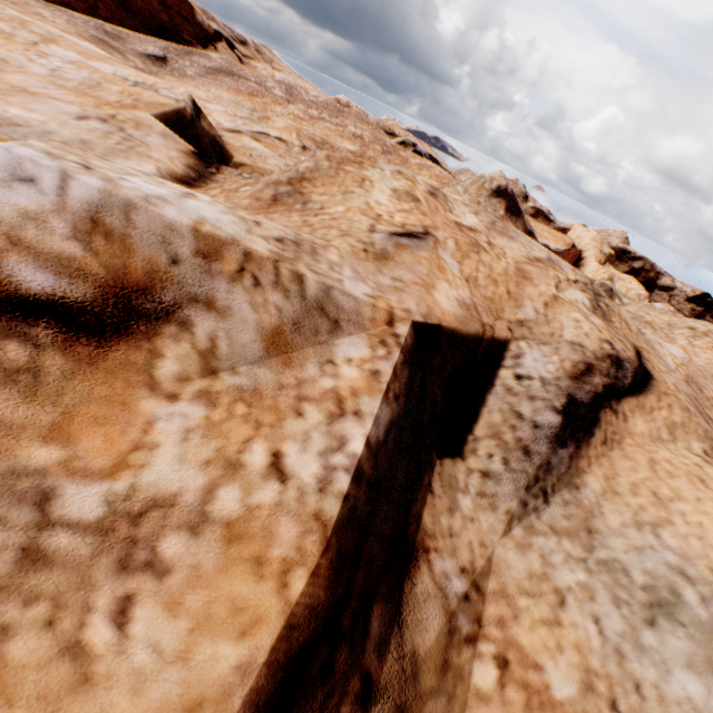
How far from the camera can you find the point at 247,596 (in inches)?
80.4

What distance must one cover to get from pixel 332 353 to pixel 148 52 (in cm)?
2025

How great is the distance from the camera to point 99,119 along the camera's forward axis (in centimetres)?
672

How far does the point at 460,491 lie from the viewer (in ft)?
14.1

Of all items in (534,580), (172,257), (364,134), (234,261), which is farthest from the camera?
(364,134)

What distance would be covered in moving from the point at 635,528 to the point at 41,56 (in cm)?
1404

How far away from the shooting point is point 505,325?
5637 mm

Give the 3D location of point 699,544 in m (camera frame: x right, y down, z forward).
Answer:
(4.07, 2.23, 4.23)

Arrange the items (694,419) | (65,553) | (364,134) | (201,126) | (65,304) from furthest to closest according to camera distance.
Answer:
(364,134)
(201,126)
(694,419)
(65,304)
(65,553)

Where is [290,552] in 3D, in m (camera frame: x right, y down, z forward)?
(-0.42, 1.23, 2.24)

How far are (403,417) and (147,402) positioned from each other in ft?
7.55

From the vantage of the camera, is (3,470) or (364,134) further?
(364,134)

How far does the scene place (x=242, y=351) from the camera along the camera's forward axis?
129 inches

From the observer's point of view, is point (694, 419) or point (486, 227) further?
point (486, 227)

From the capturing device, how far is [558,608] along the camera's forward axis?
385cm

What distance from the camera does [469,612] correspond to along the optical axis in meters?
3.43

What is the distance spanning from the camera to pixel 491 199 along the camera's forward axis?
21094 mm

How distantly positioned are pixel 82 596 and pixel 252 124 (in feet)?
60.2

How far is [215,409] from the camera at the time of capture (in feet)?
9.46

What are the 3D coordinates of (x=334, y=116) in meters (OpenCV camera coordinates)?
(-1.35, -14.96, 22.22)

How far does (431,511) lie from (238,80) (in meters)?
22.3

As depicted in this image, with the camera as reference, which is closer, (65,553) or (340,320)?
(65,553)

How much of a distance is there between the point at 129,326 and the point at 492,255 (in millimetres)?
5724
